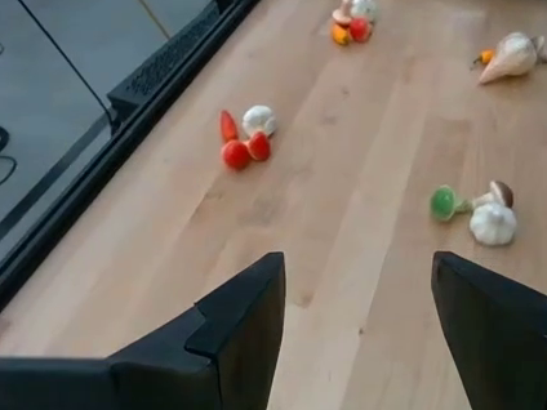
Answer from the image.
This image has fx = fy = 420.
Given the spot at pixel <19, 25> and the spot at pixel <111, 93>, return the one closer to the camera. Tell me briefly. The spot at pixel <111, 93>, it seems.
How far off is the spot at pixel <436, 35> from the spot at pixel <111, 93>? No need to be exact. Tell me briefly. Around 85 centimeters.
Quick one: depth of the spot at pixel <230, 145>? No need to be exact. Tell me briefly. I'd say 43 centimeters.
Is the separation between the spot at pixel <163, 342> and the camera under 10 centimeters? Yes
